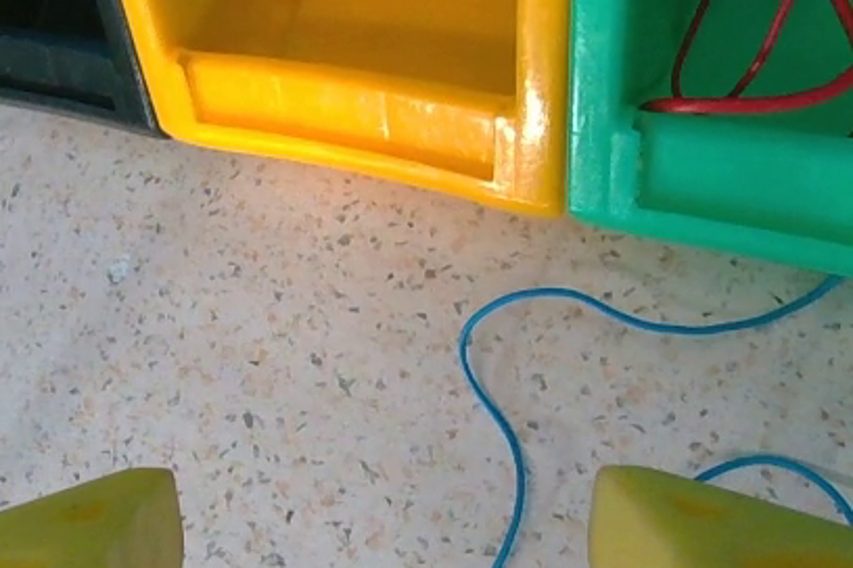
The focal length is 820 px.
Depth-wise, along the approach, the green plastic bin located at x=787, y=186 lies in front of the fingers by 73 millimeters.
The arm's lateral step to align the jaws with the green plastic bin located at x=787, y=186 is 78 millimeters to the right.
